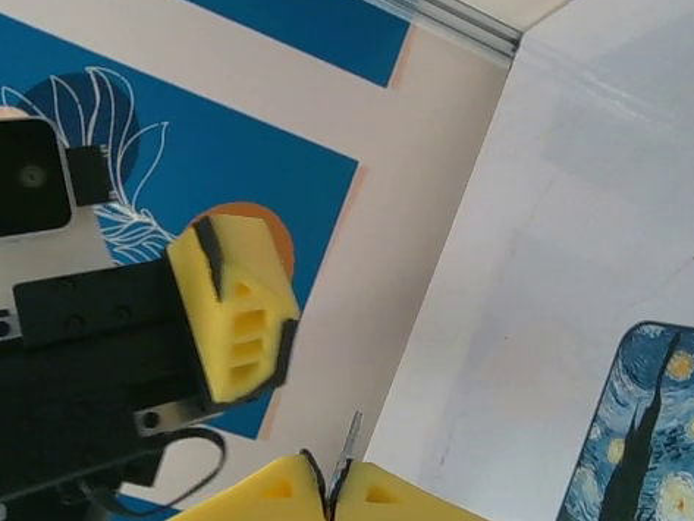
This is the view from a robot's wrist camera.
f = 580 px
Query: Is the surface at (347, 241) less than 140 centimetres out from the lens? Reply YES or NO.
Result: YES
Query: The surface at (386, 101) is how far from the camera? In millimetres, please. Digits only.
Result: 821
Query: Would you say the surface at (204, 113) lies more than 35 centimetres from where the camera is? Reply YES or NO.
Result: YES
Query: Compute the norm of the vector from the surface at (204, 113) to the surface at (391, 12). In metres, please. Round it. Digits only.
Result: 0.30
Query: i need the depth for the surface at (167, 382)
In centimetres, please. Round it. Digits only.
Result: 20
